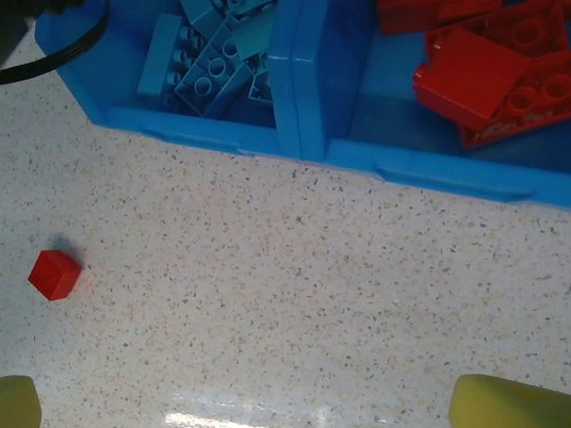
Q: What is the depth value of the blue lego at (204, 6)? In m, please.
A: 0.277 m
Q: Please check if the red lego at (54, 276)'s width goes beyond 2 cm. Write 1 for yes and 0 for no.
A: 1
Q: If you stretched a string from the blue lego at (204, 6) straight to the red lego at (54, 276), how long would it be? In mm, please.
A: 238 mm
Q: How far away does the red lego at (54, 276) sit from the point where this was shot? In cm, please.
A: 34.7 cm
